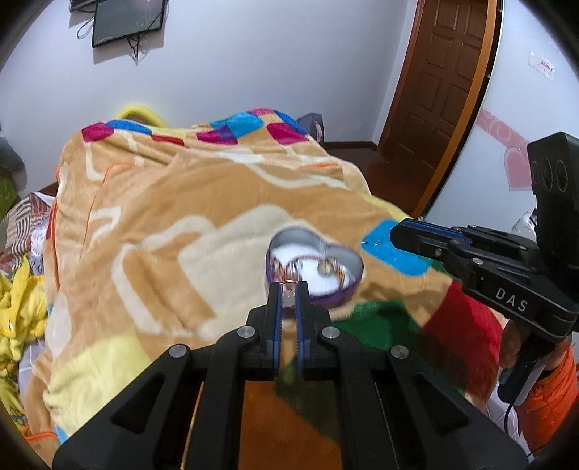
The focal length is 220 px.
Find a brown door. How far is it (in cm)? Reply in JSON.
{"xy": [442, 83], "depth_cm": 113.9}
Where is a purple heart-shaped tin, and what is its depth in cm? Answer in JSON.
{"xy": [318, 253], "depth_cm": 24.3}
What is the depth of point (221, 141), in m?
0.608
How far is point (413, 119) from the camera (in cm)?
153.2
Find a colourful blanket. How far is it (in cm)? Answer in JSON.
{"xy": [188, 224], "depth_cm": 25.1}
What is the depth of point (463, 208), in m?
0.907
